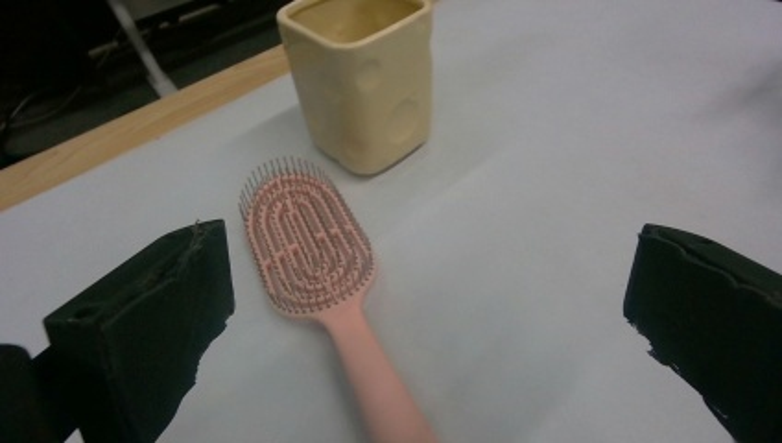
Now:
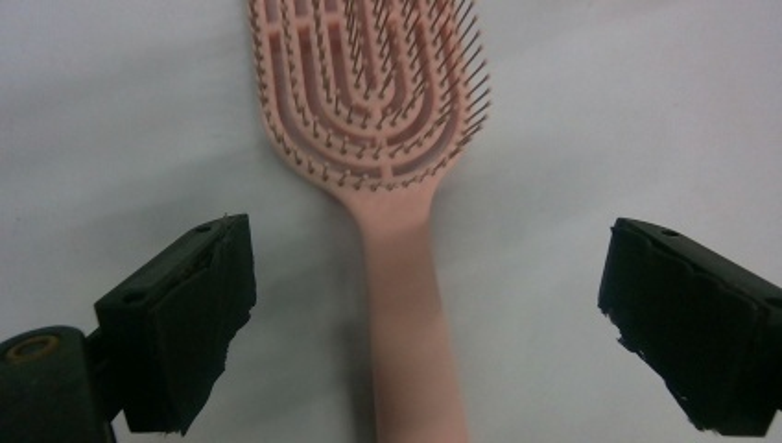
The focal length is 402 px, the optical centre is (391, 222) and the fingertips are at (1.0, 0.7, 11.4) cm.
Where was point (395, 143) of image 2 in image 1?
[336, 284]
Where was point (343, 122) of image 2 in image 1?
[308, 285]
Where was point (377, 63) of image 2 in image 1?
[318, 256]
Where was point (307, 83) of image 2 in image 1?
[287, 277]
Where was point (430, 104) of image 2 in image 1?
[349, 262]
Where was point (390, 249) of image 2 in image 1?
[344, 329]
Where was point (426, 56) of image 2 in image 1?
[342, 244]
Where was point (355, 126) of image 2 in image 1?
[313, 284]
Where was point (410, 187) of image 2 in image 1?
[347, 299]
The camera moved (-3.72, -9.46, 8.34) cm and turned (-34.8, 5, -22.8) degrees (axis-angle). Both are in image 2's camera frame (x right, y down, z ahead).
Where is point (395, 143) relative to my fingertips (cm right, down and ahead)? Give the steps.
Same point in image 1: (336, 284)
Lens distortion: small
Without the rotation = (336, 284) rotated by (34.8, -5, 22.8) degrees = (322, -8)
Shift in y = -8 - 143 = -151 px
Pixels from centre = -8 - 222 = -230 px
Depth = (focal length × move down - pixels from centre × move ahead) / shift = (402 × (-9.46) - (-230) × 8.34) / (-151) = (-3802.92 - (-1918.2)) / (-151) = -1884.72 / (-151) = 12.5 cm
Right of the camera = (x - centre x) × depth / focal length = (395 - 391) × 12.5 / 402 = 0.1 cm
Down from the camera = (y - centre y) × depth / focal length = (143 - 222) × 12.5 / 402 = -2.5 cm
Offset = (right, down, depth) - fingertips = (0.1, -2.5, 12.5) - (1.0, 0.7, 11.4) = (-0.9, -3.2, 1.1) cm
If I closed now, would that point be between the fingertips? no
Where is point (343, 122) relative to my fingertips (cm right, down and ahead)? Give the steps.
Same point in image 1: (308, 285)
Lens distortion: small
Without the rotation = (308, 285) rotated by (34.8, -5, 22.8) degrees = (291, -22)
Shift in y = -22 - 122 = -144 px
Pixels from centre = -22 - 222 = -244 px
Depth = (focal length × move down - pixels from centre × move ahead) / shift = (402 × (-9.46) - (-244) × 8.34) / (-144) = (-3802.92 - (-2034.96)) / (-144) = -1767.96 / (-144) = 12.3 cm
Right of the camera = (x - centre x) × depth / focal length = (343 - 391) × 12.3 / 402 = -1.5 cm
Down from the camera = (y - centre y) × depth / focal length = (122 - 222) × 12.3 / 402 = -3.1 cm
Offset = (right, down, depth) - fingertips = (-1.5, -3.1, 12.3) - (1.0, 0.7, 11.4) = (-2.5, -3.8, 0.9) cm
If I closed now, would that point be between the fingertips? no
